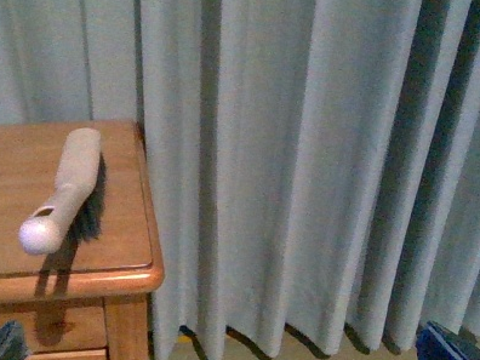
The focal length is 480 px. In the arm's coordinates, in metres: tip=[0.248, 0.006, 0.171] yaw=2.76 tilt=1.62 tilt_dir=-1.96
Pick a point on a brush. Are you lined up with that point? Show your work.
Brush: at (72, 212)
Where the gripper would land, going straight down: below the picture
Error right in the picture: about -0.088 m
Error up in the picture: about 0.241 m
Picture right, in the arm's axes = (cos(yaw), sin(yaw)) = (cos(2.76), sin(2.76)) = (-0.928, 0.372)
Picture up, in the arm's axes = (-sin(yaw), cos(yaw)) = (-0.372, -0.928)
Move = error right * picture right + error up * picture up = -0.088 * (-0.928, 0.372) + 0.241 * (-0.372, -0.928) = (-0.008, -0.256) m
Goal = tip + move = (0.248, 0.006) + (-0.008, -0.256) = (0.240, -0.250) m
Distance to move = sqrt((-0.008)^2 + (-0.256)^2) = 0.256 m
Lined up (within 0.02 m)? 0.256 >= 0.02, so no
